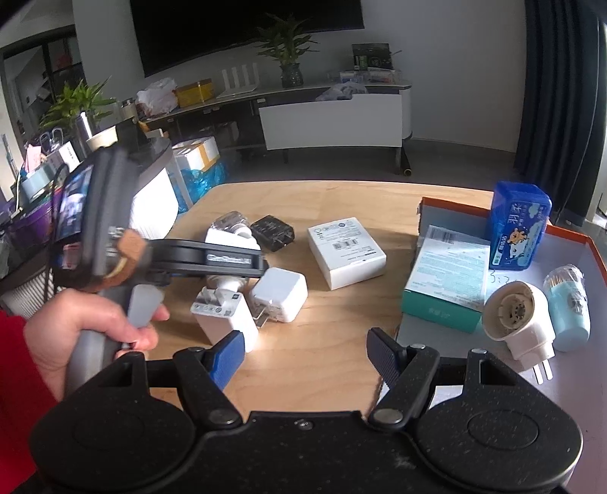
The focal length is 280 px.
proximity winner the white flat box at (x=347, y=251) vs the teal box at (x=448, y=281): The teal box.
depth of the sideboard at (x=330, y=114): 39.5 inches.
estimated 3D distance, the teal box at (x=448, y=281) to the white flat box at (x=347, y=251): 3.9 inches.
